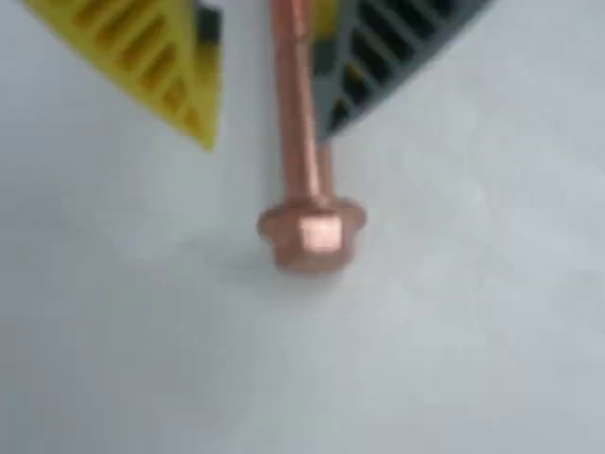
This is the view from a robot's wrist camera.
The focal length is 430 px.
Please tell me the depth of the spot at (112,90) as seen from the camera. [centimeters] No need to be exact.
19 cm
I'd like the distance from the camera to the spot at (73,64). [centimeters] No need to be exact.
19 cm
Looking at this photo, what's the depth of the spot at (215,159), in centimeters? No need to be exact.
20 cm
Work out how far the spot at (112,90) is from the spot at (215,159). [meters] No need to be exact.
0.05 m
